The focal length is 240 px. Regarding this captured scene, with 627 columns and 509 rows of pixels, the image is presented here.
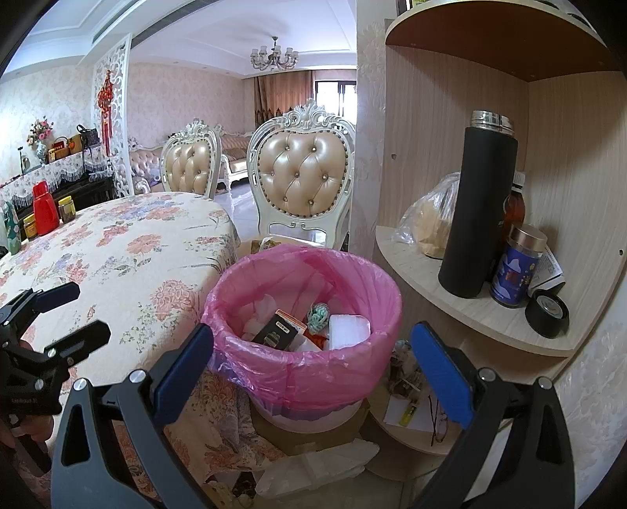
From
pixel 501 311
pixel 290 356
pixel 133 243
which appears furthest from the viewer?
pixel 133 243

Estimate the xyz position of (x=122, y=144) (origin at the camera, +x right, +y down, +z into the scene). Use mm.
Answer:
(-2020, -1206, 1747)

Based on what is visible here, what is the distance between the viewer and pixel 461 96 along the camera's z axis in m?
0.279

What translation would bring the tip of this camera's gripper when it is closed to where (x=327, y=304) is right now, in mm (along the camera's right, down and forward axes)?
(24, 45, 293)

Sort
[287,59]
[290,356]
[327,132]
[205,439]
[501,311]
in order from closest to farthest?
[290,356]
[501,311]
[205,439]
[327,132]
[287,59]

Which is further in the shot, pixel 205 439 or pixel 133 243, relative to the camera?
pixel 133 243

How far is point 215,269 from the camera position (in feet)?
1.189

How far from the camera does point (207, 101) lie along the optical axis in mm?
3687

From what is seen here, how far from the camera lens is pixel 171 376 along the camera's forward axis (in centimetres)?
6.7

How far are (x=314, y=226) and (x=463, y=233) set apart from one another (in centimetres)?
84.6

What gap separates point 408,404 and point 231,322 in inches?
17.42

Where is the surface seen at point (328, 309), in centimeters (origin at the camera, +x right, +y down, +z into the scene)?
(2.8, 8.8, 41.0)

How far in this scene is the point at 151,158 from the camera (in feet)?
9.008

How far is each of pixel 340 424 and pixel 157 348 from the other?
10.95 inches

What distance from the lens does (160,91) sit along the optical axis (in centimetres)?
262.1

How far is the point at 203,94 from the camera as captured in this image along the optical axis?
353.1 cm

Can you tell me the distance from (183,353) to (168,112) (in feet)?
14.548

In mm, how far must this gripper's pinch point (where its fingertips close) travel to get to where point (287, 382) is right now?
99

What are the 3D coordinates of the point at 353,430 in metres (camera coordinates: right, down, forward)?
(0.086, 0.365, 0.409)

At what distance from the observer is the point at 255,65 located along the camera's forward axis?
2.903 metres

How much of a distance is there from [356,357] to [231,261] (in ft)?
1.048

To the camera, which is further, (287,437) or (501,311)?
(287,437)

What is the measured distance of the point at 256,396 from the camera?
0.707 ft

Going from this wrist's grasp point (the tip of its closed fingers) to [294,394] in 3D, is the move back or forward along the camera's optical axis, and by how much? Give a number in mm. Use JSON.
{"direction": "forward", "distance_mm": 65}

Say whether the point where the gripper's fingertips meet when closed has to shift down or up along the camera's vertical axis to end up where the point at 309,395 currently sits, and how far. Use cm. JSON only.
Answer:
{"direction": "down", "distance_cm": 8.8}

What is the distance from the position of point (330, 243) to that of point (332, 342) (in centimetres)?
77.0

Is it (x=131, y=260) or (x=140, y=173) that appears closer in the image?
(x=131, y=260)
